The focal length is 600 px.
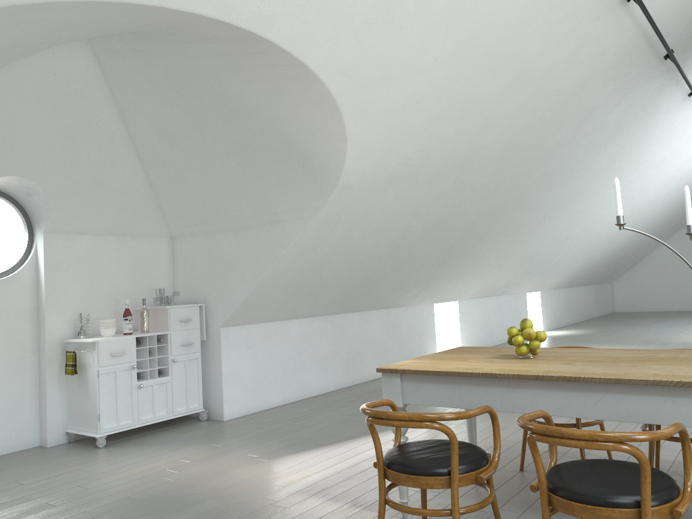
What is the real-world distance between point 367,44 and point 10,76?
2.52 metres

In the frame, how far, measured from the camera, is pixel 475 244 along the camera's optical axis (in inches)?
326

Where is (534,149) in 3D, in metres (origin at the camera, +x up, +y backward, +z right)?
(1.03, -6.74, 2.12)

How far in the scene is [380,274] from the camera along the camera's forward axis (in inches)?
283

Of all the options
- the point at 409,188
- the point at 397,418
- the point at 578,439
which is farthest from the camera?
the point at 409,188

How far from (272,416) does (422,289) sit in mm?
3353

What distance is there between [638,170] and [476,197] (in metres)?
4.48

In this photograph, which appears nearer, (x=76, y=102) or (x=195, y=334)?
(x=76, y=102)

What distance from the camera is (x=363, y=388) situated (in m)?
7.26

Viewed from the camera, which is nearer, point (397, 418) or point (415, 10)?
point (397, 418)

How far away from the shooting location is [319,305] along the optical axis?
688cm

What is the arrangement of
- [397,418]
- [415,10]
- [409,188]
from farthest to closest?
[409,188] → [415,10] → [397,418]

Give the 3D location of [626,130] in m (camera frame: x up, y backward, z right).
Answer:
(1.47, -7.96, 3.72)

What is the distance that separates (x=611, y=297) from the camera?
18457 millimetres

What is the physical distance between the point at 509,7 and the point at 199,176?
2948 millimetres

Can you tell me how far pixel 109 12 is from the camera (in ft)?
9.53

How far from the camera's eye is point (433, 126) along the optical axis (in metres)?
5.11

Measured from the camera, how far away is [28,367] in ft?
17.2

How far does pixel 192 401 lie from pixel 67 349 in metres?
1.25

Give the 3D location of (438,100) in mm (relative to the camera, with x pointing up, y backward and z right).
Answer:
(1140, -4835, 745)

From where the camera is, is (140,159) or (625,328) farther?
(625,328)

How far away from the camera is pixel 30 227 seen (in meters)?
5.43

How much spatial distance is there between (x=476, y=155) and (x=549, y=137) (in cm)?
122
